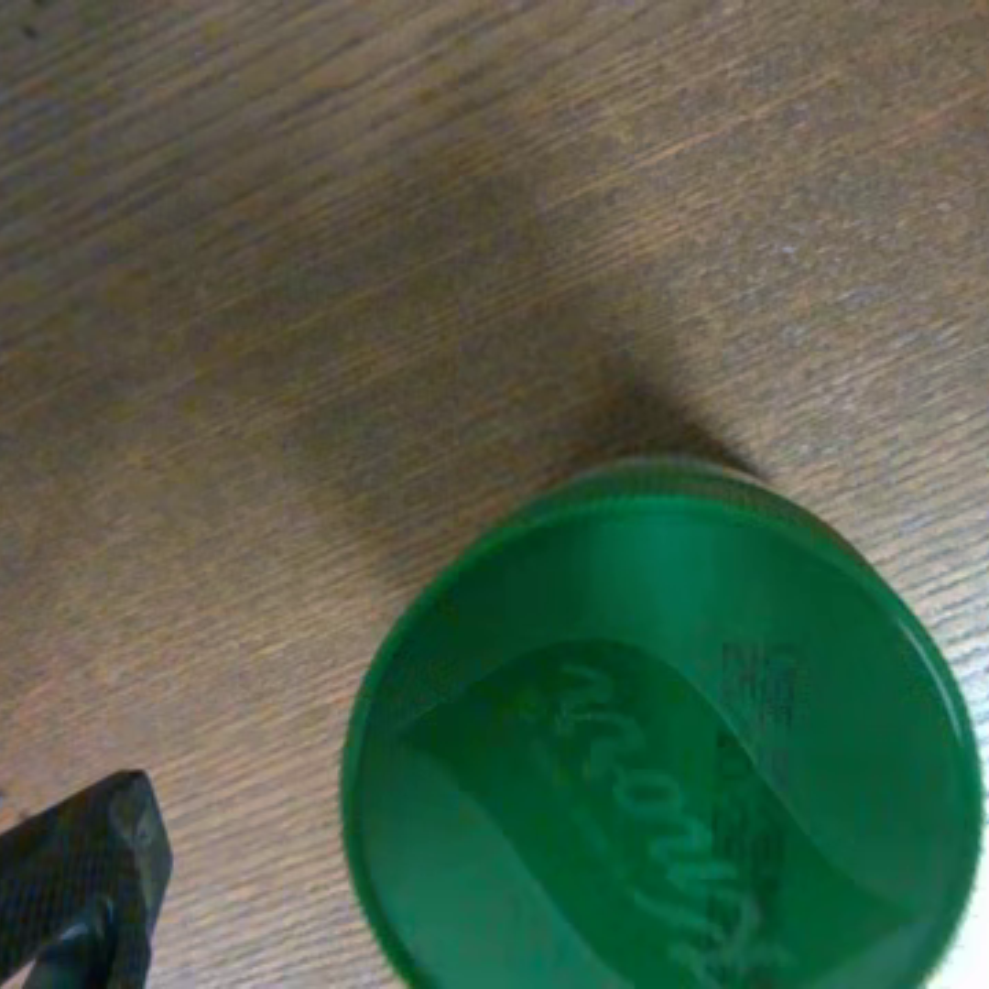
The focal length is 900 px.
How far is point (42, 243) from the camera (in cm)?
17.3
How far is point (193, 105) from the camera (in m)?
0.170
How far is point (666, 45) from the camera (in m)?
0.164
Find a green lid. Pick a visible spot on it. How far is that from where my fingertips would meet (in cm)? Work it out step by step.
Where the fingertips would meet: at (624, 820), depth ≈ 9.5 cm
Green lid: at (663, 787), depth ≈ 9.0 cm
Forward = object depth - fingertip depth = 9.0 - 9.5 = -0.5 cm
Right of the fingertips ≈ 0.4 cm
Down from the fingertips ≈ -0.5 cm
Total distance = sqrt(forward^2 + right^2 + down^2) = sqrt((-0.5)^2 + 0.4^2 + (-0.5)^2) = 0.8 cm
